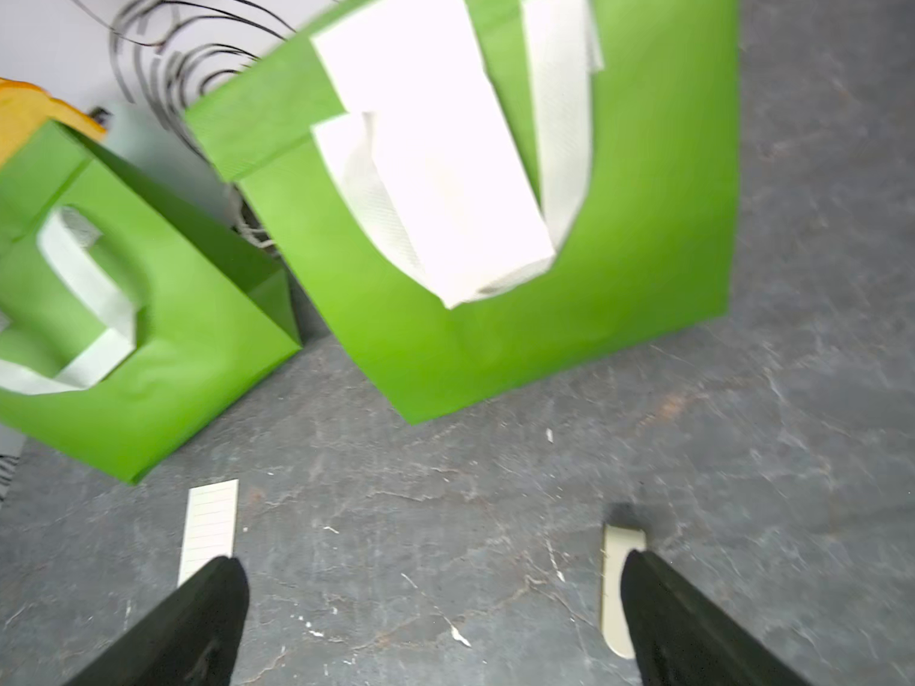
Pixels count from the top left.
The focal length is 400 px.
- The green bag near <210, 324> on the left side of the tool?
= Yes.
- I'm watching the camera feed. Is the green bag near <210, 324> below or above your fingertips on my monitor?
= Above.
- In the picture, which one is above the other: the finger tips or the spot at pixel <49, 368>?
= The spot at pixel <49, 368>.
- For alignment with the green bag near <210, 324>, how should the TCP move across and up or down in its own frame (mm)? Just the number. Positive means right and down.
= -203, 60
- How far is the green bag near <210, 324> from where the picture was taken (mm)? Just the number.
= 364
